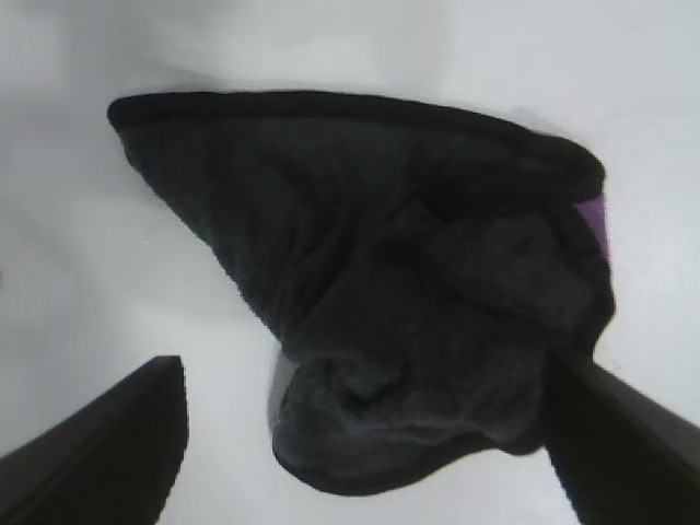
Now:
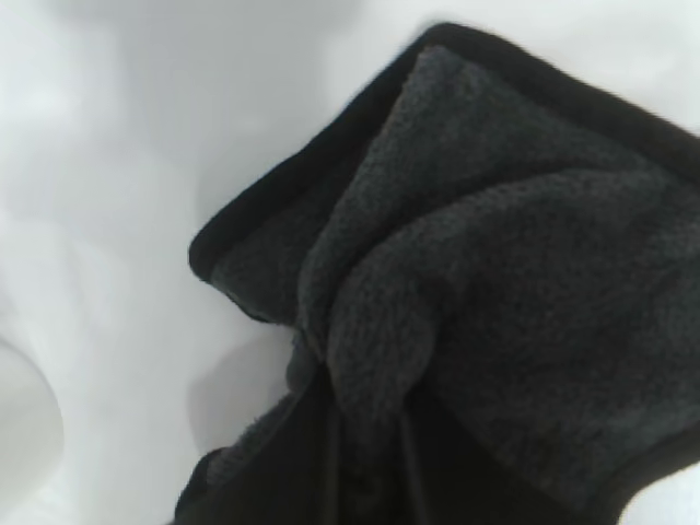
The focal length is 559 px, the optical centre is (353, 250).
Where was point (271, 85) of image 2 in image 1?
out of view
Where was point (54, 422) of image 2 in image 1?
out of view
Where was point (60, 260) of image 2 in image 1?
out of view
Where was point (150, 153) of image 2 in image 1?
out of view
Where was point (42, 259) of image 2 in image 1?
out of view
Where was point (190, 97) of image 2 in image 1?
out of view
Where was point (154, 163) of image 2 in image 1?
out of view
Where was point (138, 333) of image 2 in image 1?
out of view
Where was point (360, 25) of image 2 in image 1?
out of view
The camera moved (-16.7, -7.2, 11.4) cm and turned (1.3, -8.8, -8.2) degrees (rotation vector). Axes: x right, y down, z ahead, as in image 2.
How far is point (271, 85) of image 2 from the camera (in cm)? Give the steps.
In image 1: out of view, so can't triangulate
Depth by eye ≈ 12.7 cm
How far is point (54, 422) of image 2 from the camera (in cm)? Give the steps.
In image 1: out of view, so can't triangulate
Depth by eye ≈ 15.1 cm
